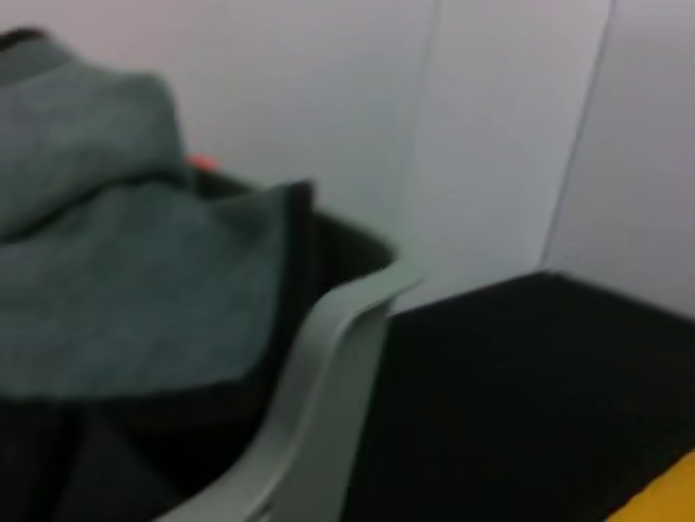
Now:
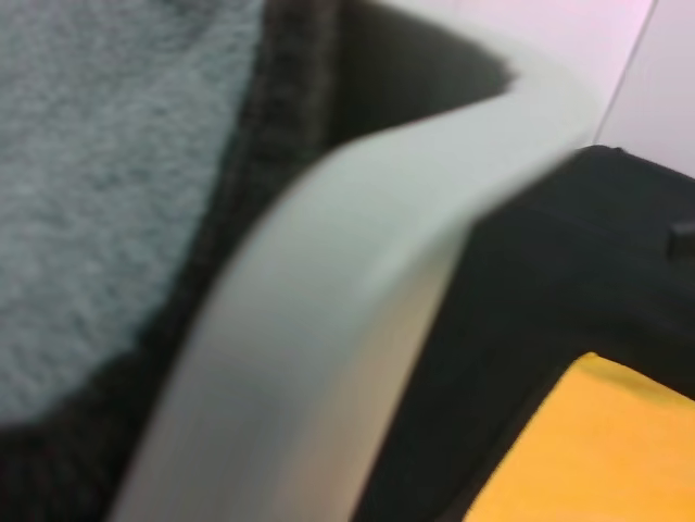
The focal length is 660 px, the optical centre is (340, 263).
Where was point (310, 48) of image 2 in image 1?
[311, 247]
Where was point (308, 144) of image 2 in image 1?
[313, 288]
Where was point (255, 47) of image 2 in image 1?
[287, 247]
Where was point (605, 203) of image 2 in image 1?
[550, 320]
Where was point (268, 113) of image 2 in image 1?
[295, 276]
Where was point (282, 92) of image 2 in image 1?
[301, 267]
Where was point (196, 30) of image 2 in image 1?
[253, 236]
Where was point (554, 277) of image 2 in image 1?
[506, 383]
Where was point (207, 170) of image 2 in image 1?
[273, 301]
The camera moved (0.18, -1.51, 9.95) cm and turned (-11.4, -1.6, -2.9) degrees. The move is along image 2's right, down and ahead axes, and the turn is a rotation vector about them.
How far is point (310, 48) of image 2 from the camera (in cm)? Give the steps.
In image 1: (311, 247)
Lens distortion: small
Without the rotation = (311, 247) rotated by (11.4, 1.6, 2.9) degrees = (333, 112)
Shift in y = 112 - 48 = 64 px
Pixels from centre = 112 - 263 = -151 px
Depth = (focal length × move down - pixels from centre × move ahead) / shift = (660 × (-1.51) - (-151) × 9.95) / 64 = (-996.6 - (-1502.45)) / 64 = 505.85 / 64 = 7.9 cm
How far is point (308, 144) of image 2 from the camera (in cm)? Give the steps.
In image 1: (313, 288)
Lens distortion: small
Without the rotation = (313, 288) rotated by (11.4, 1.6, 2.9) degrees = (333, 155)
Shift in x = 333 - 308 = 25 px
Pixels from centre = 333 - 340 = -7 px
Depth = (focal length × move right - pixels from centre × move ahead) / shift = (660 × 0.18 - (-7) × 9.95) / 25 = (118.8 - (-69.65)) / 25 = 188.45 / 25 = 7.5 cm
